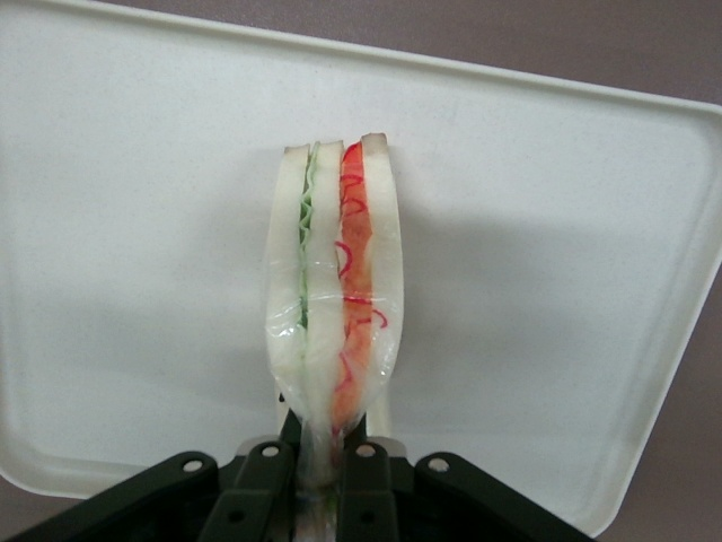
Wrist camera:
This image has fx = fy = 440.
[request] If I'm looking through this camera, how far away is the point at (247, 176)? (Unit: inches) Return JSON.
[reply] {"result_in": 8.4}
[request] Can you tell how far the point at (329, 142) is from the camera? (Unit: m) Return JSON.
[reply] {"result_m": 0.209}
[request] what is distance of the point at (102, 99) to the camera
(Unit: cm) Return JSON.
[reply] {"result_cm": 20.2}
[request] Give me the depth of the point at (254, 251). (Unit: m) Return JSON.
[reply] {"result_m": 0.226}
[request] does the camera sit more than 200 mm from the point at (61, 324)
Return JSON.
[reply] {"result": true}
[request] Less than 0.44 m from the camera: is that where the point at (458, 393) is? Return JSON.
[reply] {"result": true}
